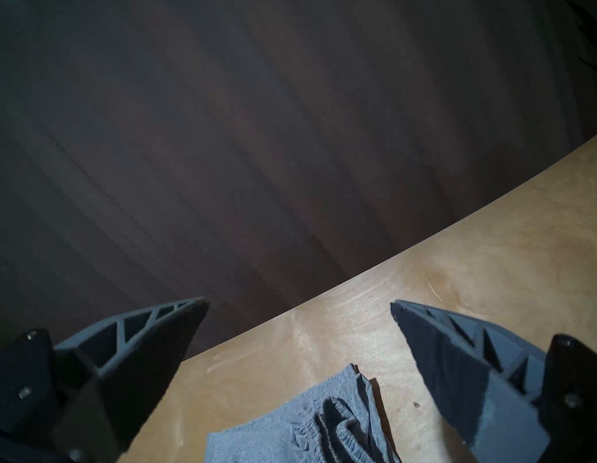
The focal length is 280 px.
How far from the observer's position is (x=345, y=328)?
343 millimetres

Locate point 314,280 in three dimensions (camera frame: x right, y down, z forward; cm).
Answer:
(6.5, 19.5, 109.6)

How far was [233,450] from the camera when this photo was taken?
11.90 inches

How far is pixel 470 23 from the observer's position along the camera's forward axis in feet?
2.046

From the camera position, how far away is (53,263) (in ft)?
3.405

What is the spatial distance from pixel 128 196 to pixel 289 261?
0.603 meters

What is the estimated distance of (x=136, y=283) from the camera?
1089mm

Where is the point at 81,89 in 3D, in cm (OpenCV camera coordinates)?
(-64.1, -41.5, 70.2)

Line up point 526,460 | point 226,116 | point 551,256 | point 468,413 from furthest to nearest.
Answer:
point 226,116 > point 551,256 > point 468,413 > point 526,460

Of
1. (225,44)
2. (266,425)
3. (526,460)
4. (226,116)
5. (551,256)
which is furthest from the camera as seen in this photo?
(226,116)

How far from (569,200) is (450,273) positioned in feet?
0.531

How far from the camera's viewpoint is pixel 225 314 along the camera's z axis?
1.184 m

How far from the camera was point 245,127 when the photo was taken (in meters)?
0.782

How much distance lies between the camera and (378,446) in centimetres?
21.7

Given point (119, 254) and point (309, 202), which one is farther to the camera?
point (119, 254)

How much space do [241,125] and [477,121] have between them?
0.704 m

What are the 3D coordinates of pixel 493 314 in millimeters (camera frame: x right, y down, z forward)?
(186, 80, 246)

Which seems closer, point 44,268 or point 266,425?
point 266,425

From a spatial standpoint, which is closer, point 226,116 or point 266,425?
point 266,425

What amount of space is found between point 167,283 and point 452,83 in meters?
1.202

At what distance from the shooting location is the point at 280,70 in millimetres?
704

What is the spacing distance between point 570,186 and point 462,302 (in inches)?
7.73

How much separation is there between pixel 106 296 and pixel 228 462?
112.5cm
